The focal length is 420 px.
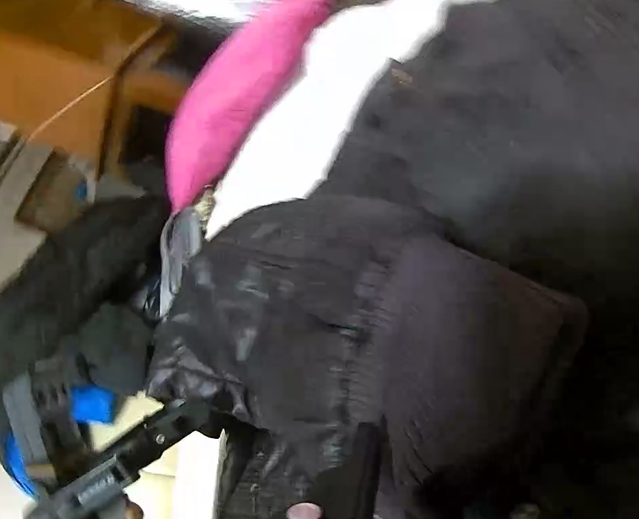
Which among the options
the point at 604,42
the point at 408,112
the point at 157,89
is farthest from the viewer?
the point at 157,89

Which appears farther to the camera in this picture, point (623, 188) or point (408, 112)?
point (408, 112)

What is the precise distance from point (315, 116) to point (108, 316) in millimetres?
534

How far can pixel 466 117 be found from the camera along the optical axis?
0.620ft

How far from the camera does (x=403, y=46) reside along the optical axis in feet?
1.274

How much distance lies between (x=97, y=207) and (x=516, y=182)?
0.931m

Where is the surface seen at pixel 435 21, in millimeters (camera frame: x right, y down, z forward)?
(98, -238, 346)

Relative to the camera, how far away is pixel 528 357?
0.092 meters

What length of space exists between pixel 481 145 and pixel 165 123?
963 millimetres

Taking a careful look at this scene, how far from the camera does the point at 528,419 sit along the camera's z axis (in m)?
0.089

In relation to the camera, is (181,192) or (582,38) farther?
(181,192)

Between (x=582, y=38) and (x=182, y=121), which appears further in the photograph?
(x=182, y=121)

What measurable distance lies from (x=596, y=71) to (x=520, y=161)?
4.9cm

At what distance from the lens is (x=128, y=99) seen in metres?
0.891

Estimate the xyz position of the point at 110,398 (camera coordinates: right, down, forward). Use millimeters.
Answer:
(-435, 253, 725)

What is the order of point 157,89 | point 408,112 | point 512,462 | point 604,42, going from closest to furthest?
point 512,462 → point 604,42 → point 408,112 → point 157,89

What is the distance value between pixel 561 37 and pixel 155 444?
31.1 cm

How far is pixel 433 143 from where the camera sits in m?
0.209

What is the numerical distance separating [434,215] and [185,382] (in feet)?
0.587

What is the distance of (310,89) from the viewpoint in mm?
534

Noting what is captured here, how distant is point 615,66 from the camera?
4.34 inches

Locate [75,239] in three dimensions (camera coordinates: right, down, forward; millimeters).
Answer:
(-540, -64, 796)

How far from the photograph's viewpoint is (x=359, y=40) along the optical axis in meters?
0.505
